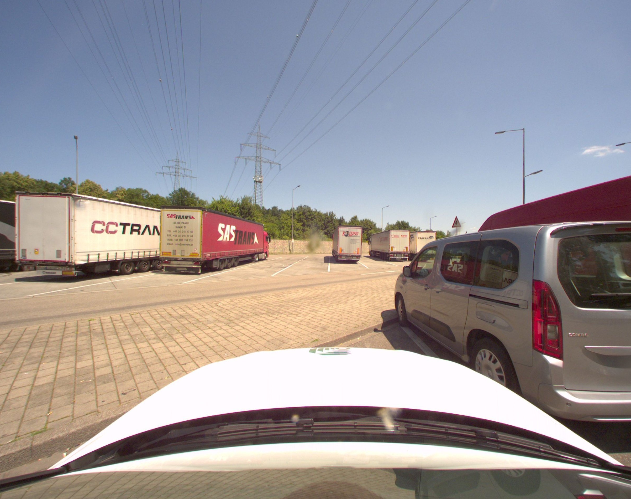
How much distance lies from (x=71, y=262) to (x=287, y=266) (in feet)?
46.3

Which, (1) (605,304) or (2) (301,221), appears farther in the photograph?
(2) (301,221)

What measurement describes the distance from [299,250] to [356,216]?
84.5 feet

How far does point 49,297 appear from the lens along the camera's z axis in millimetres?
8970

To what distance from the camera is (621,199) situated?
10.9 ft

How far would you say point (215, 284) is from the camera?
478 inches

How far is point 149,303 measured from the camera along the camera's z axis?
749 cm

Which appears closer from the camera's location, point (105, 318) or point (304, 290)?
point (105, 318)

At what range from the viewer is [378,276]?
14765 millimetres

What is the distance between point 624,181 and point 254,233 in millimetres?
24491

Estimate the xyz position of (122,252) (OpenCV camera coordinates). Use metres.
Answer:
(-10.71, 0.19, 14.71)

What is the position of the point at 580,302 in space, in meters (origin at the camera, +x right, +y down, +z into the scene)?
(2.12, 0.41, 1.94)

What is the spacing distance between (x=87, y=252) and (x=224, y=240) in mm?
7329

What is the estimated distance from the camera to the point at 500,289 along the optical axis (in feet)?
7.56

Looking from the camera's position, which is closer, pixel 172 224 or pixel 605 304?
pixel 605 304

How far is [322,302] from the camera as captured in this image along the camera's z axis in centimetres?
690

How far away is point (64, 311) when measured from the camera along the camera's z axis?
6.64 metres

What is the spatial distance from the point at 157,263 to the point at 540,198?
786 inches

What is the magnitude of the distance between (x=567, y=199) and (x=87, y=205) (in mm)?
17396

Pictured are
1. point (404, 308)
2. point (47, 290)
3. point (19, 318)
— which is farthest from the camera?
point (47, 290)

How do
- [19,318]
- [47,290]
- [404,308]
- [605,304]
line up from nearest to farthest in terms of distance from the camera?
[605,304] < [404,308] < [19,318] < [47,290]

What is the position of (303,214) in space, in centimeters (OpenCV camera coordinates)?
(-255, -771, 5779)

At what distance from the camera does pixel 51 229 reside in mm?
11952
